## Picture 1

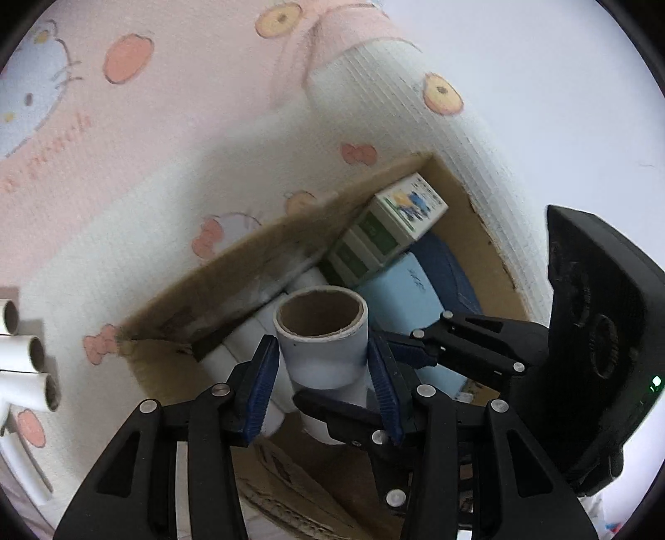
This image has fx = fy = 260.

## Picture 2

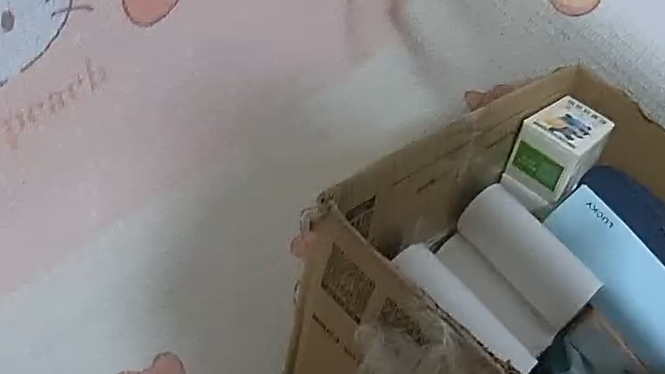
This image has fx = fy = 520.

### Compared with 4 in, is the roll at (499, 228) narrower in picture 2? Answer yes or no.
Yes

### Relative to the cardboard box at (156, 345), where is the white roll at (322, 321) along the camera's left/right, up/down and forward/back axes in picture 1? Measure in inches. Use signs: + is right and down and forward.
(3.3, -0.4, 1.6)

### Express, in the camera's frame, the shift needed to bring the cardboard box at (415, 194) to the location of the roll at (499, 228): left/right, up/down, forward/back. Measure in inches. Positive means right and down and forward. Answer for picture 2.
(2.4, 0.6, 1.8)

